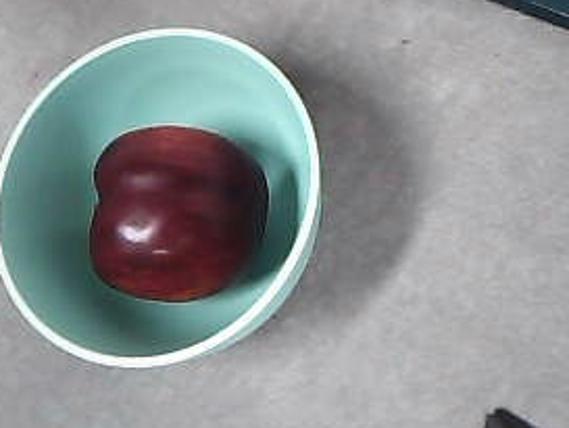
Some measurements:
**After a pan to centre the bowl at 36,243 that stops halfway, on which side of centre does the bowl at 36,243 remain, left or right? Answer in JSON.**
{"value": "left"}

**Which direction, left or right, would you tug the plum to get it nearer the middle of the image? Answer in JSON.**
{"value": "right"}

